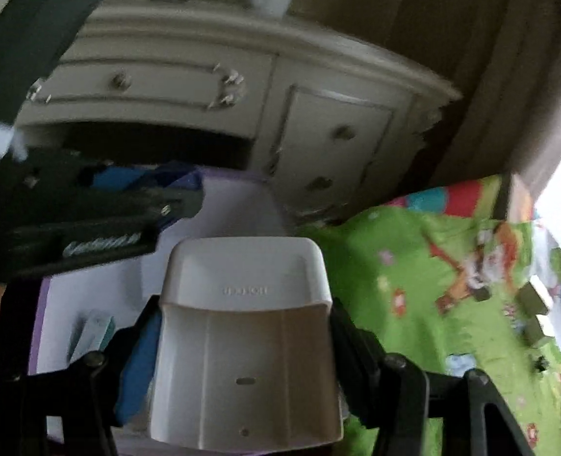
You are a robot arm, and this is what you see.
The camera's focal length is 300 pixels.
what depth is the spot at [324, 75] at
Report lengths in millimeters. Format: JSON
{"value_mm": 415}
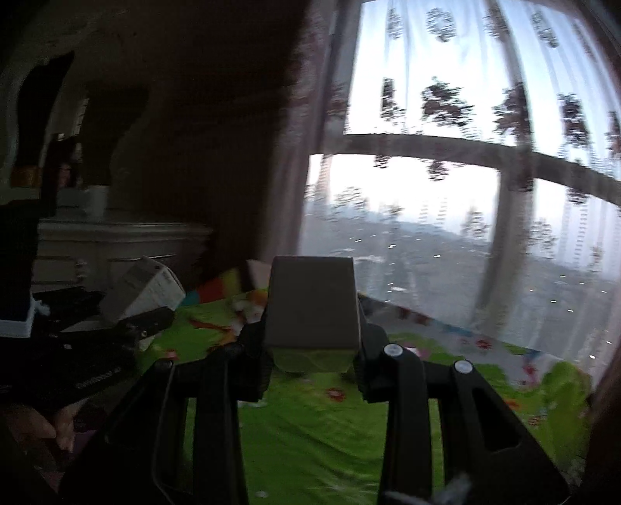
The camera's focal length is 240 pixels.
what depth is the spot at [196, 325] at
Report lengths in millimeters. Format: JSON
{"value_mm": 439}
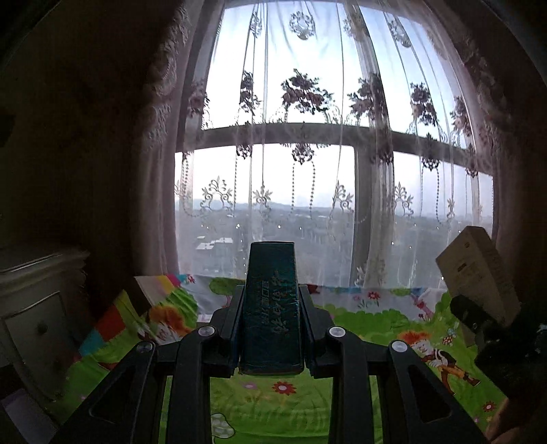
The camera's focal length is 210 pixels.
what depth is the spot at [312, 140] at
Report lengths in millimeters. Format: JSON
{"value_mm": 593}
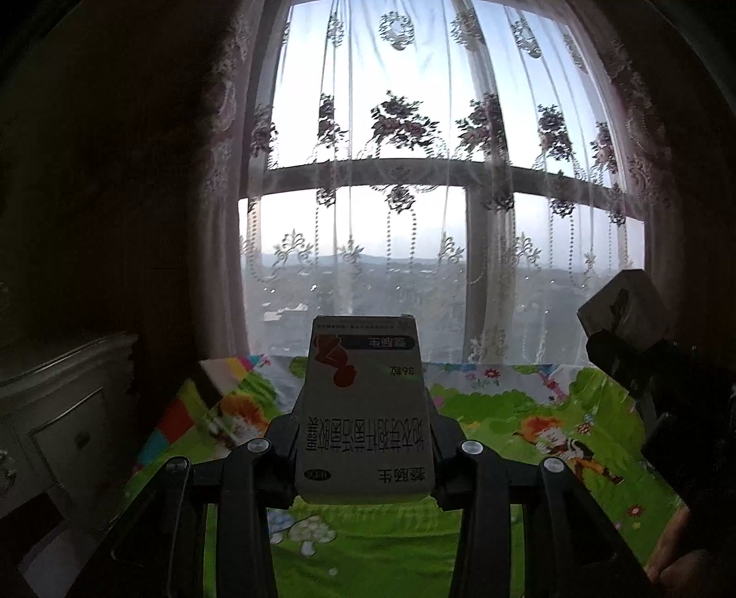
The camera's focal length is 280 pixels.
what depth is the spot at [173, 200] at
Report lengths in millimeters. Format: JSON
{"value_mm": 452}
